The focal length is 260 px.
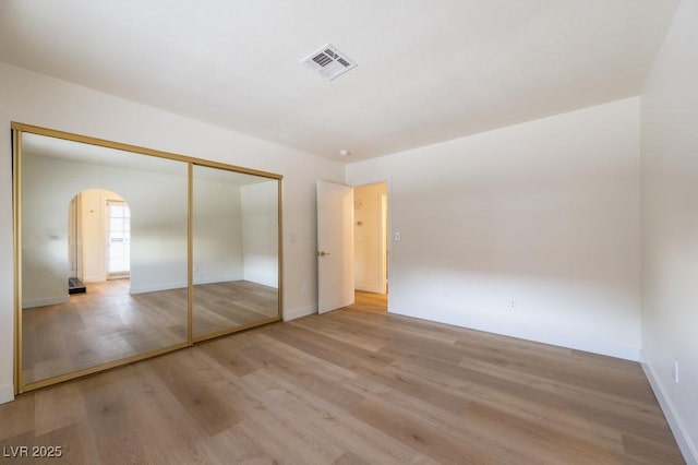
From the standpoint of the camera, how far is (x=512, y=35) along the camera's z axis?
169cm

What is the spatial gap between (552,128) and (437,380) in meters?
2.93

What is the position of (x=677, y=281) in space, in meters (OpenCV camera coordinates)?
(1.98, 0.29, 1.57)

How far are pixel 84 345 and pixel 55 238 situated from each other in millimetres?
1066

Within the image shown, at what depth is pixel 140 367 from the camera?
2498mm

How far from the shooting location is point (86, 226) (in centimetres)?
262

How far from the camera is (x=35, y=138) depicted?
2141 mm

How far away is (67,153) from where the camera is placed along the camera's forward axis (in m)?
2.36

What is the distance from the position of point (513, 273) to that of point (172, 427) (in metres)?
3.54

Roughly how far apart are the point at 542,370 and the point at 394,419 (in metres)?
1.59

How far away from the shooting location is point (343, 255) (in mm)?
4645

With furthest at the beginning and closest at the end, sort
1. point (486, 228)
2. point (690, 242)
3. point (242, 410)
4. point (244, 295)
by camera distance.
point (244, 295)
point (486, 228)
point (242, 410)
point (690, 242)

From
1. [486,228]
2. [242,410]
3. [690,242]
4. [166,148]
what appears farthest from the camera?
[486,228]

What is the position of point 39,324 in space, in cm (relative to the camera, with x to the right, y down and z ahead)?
(-270, 80, 228)

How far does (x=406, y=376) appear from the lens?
2.33 meters

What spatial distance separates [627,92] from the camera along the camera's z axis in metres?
2.42

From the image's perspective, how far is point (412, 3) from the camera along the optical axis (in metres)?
1.46

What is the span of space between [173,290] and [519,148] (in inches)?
178

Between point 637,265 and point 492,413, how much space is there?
2.12 meters

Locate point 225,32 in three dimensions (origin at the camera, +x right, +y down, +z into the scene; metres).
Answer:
(-0.80, -1.29, 1.68)

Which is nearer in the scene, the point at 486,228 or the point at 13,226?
the point at 13,226

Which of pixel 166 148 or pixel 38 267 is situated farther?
pixel 166 148

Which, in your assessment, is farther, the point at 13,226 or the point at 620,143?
the point at 620,143
